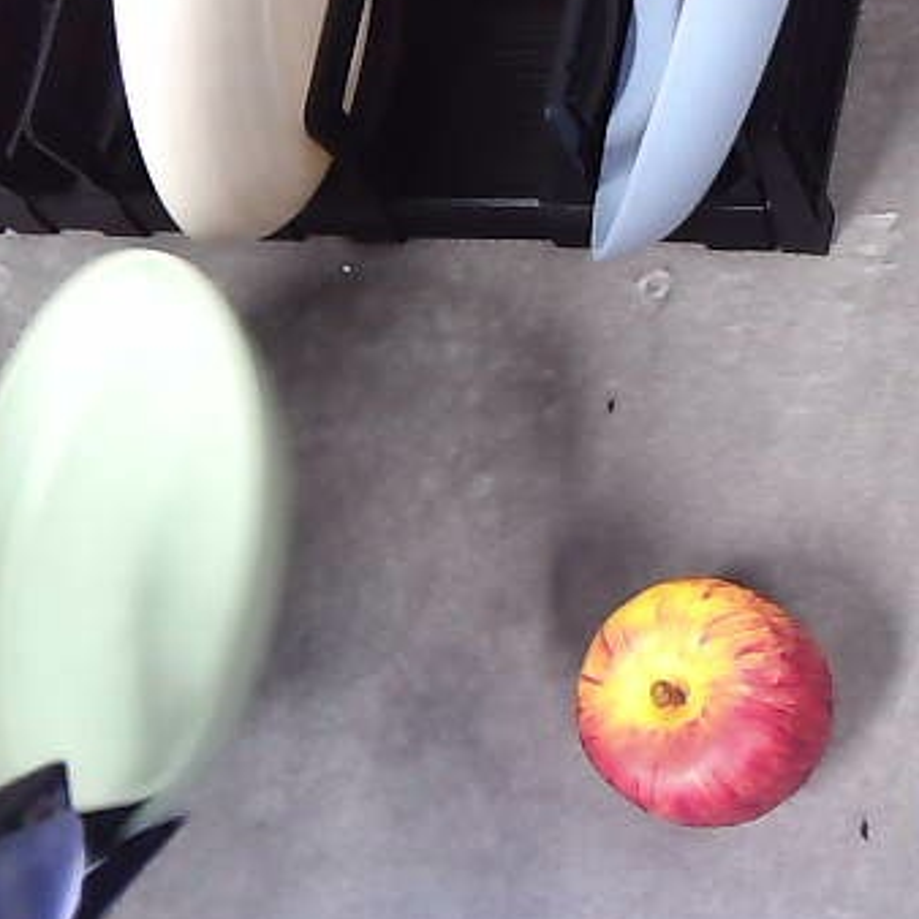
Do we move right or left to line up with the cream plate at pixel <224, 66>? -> Left
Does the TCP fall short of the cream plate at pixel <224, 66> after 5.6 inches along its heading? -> Yep
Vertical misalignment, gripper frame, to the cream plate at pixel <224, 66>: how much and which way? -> Up 3.0 inches
